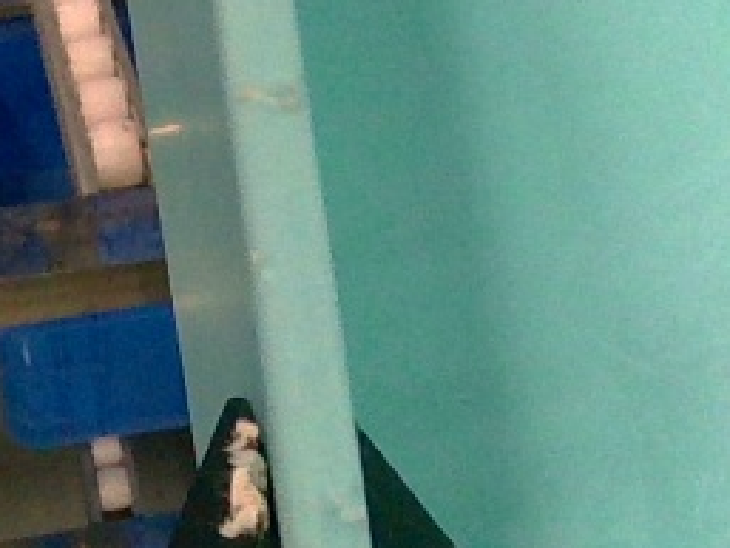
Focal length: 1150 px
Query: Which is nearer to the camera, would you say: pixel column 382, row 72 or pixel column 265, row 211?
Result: pixel column 265, row 211
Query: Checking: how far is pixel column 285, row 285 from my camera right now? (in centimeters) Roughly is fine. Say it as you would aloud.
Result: seven centimetres
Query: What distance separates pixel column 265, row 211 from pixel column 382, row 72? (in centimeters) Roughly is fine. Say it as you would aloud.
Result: ten centimetres
